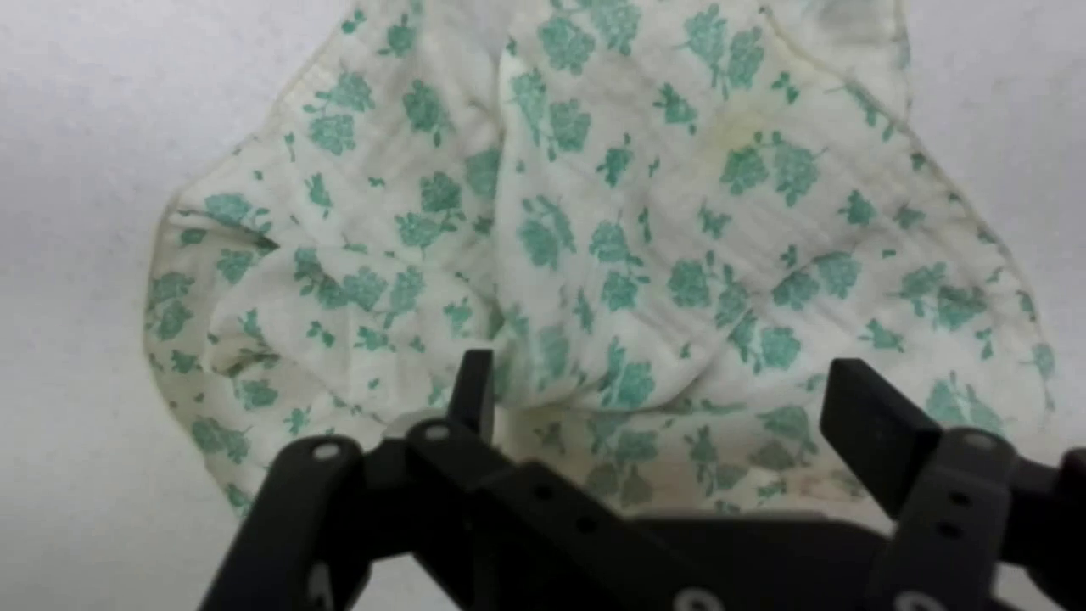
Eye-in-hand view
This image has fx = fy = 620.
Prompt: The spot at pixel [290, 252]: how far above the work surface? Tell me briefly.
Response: Its height is 21 mm.

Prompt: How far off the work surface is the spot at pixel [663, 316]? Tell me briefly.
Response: Its height is 21 mm.

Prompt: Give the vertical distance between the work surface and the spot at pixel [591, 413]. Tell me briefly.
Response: Its height is 30 mm.

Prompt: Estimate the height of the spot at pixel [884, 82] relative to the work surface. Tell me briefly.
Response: Its height is 0 mm.

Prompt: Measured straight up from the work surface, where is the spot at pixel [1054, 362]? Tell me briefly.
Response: Its height is 0 mm.

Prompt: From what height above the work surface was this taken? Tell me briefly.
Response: The camera is at 187 mm.

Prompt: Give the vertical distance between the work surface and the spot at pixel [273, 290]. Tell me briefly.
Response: It's 25 mm up.

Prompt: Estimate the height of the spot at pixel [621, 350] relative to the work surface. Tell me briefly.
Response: It's 29 mm up.

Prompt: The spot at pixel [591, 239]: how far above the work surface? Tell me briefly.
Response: It's 20 mm up.

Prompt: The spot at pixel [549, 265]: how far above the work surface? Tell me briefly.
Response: Its height is 29 mm.

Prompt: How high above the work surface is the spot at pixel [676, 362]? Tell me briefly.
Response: It's 27 mm up.

